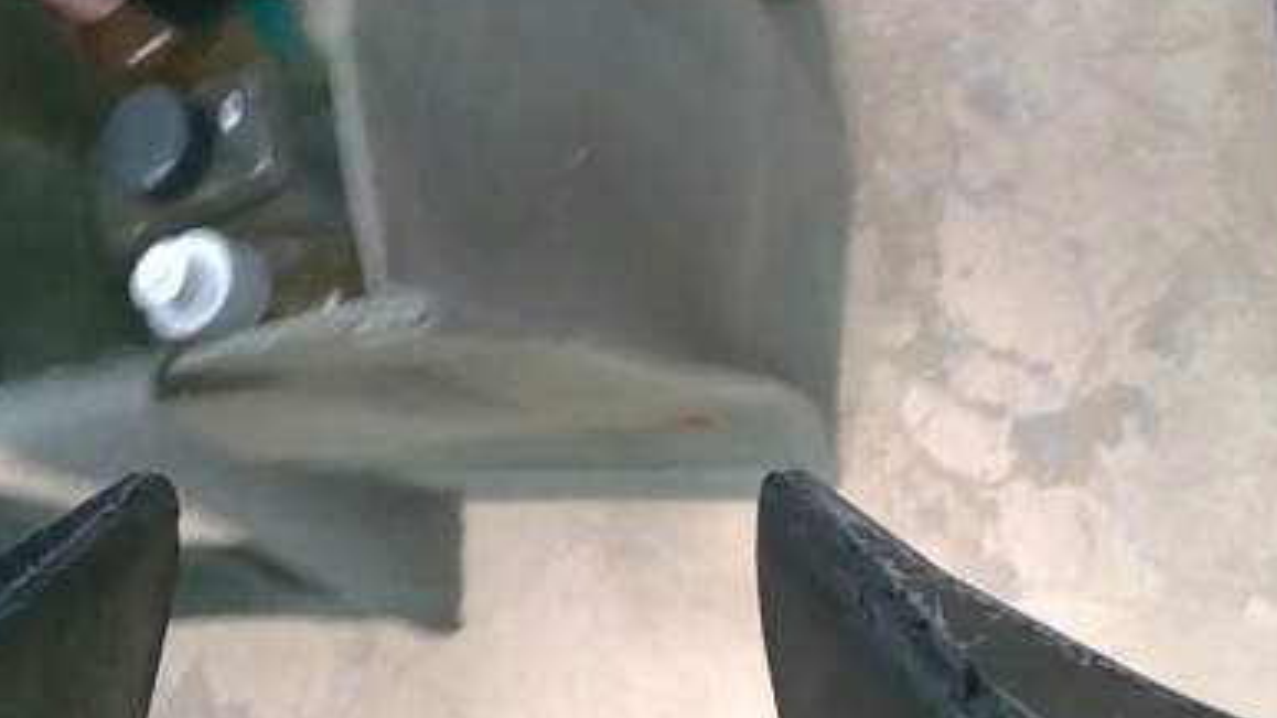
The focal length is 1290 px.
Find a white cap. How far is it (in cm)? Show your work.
Position in the image: (200, 282)
Edges: (135, 297), (264, 271)
Apparent span = sqrt((264 - 135)**2 + (297 - 271)**2) = 132 px
Real span ~ 3.6 cm
Distance = focal length * real span / apparent span = 1290 * 3.6 / 132 = 35.2 cm
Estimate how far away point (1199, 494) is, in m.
0.409
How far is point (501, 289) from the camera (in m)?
0.236
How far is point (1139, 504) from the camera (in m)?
0.416
